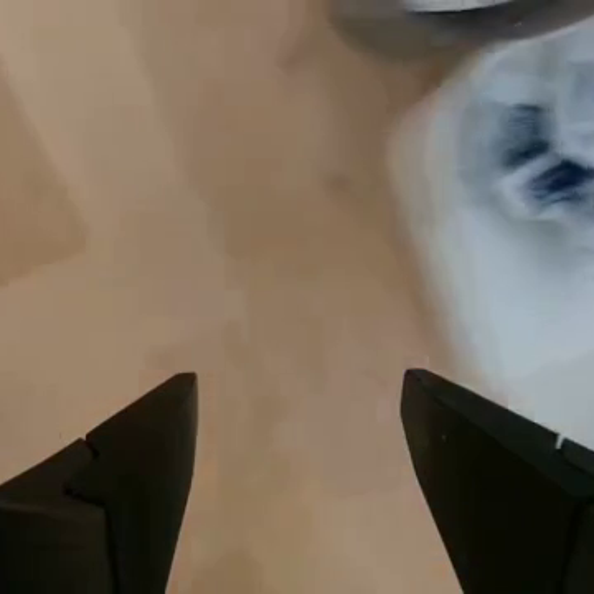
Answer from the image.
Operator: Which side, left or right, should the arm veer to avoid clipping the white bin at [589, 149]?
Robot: left
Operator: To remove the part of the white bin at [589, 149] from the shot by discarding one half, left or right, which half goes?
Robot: right
